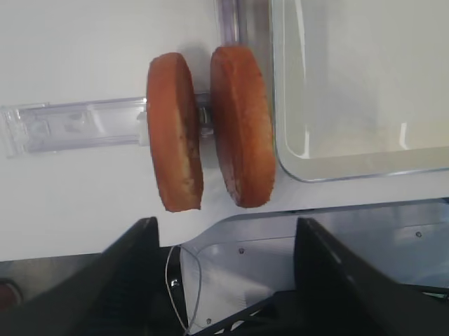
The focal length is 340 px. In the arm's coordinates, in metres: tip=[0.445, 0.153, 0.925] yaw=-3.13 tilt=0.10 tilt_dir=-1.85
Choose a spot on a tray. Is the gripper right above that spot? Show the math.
Tray: at (365, 91)
Spot straight below the gripper: (221, 155)
Offset right in the image ≈ 0.111 m
Offset up in the image ≈ 0.032 m
Image right, in the arm's axes = (cos(yaw), sin(yaw)) = (cos(-3.13), sin(-3.13)) = (-1.000, -0.012)
Image up, in the arm's axes = (-sin(yaw), cos(yaw)) = (0.012, -1.000)
Move = offset right × image right + offset up × image up = 0.111 × (-1.000, -0.012) + 0.032 × (0.012, -1.000) = (-0.111, -0.033) m
Goal = tip + move = (0.445, 0.153) + (-0.111, -0.033) = (0.334, 0.120) m
Length of the move = √((-0.111)² + (-0.033)²) = 0.116 m
Lined up (within 0.02 m)? 0.116 ≥ 0.02, so no
